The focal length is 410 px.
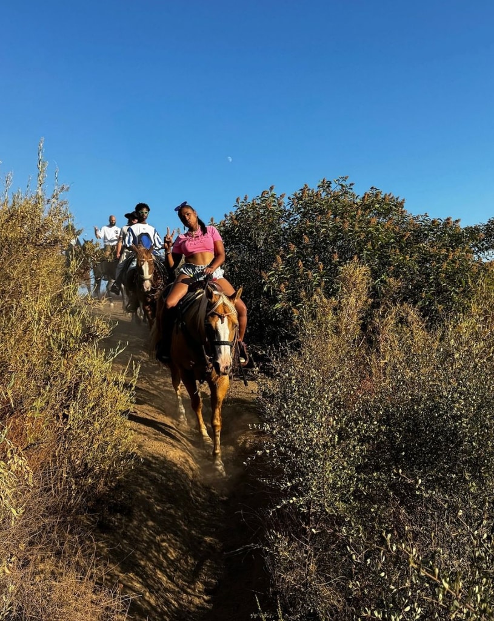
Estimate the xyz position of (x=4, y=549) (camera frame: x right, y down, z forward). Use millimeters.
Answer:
(-1810, 1783, 3035)

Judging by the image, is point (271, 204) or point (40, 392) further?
point (271, 204)

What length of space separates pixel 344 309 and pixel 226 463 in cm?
313

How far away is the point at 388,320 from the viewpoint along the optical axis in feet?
22.8

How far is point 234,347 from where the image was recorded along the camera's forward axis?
623 centimetres

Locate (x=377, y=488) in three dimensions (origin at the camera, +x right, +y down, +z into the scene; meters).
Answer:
(1.13, 1.54, 3.53)

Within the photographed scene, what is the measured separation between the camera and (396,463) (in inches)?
146

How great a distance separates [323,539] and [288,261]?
639 centimetres

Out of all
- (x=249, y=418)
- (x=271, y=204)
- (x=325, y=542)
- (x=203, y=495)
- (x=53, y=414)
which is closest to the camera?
(x=325, y=542)

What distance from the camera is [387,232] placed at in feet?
28.7

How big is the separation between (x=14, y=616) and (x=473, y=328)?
6339 millimetres

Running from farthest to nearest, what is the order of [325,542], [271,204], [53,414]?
[271,204] > [53,414] > [325,542]

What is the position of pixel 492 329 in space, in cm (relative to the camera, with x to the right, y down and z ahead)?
(361, 28, 598)

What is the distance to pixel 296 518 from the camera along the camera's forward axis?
394 centimetres

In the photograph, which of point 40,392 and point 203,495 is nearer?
point 40,392

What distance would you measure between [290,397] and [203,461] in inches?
95.1

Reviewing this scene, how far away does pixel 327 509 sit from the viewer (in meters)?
3.24

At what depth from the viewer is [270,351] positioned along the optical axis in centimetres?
811

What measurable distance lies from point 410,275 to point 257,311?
338cm

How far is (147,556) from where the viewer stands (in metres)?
3.96

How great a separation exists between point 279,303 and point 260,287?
4.27 ft

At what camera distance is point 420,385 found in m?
4.23

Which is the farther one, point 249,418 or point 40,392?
point 249,418
